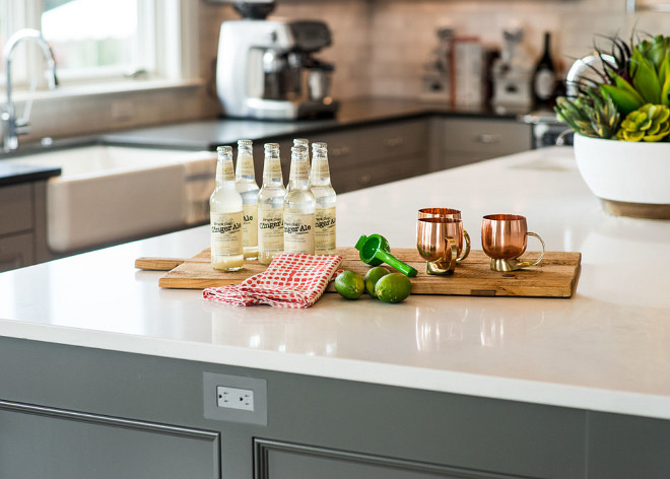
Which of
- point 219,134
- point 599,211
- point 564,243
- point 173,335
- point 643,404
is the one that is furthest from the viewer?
point 219,134

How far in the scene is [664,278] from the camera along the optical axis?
72.2 inches

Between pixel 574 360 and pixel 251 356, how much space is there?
46 cm

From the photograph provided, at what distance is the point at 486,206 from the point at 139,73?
8.36ft

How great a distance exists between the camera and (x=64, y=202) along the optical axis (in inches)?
122

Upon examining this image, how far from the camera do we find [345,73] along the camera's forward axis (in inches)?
238

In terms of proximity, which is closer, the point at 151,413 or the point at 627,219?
the point at 151,413

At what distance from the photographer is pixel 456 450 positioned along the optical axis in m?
1.38

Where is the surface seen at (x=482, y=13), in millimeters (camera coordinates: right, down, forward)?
(898, -1373, 5879)

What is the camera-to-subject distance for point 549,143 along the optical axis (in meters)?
4.65

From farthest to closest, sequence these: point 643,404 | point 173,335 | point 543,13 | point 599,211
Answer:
point 543,13 → point 599,211 → point 173,335 → point 643,404

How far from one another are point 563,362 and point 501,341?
12cm

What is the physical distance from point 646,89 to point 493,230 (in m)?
0.87

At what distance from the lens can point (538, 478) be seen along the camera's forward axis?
4.39 ft

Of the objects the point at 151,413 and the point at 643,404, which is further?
the point at 151,413

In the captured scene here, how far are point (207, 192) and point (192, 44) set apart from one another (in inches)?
54.9

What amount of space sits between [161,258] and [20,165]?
4.80 ft

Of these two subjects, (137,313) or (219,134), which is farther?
(219,134)

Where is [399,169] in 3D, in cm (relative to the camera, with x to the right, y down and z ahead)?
(34, -36, 505)

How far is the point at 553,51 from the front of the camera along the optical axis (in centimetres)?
570

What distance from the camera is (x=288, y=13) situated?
541 centimetres

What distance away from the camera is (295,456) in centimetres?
147

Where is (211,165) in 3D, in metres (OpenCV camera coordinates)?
(-0.47, -0.28, 3.66)
